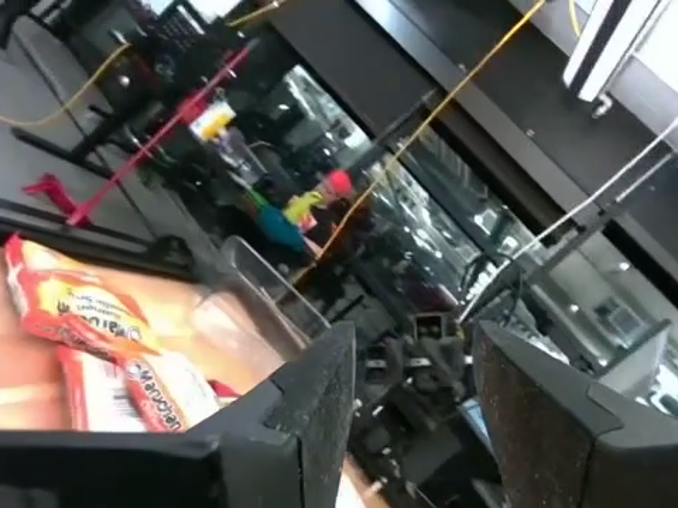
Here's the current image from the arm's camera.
In the left-right direction, how far is the packets at pixel (71,302) from the fingers, in inches?
Roughly 10.2 in left.
what's the forward distance to the packets at pixel (71,302) from the fingertips along the gripper's pointing direction
I need it in inches.
Approx. 9.6 in.
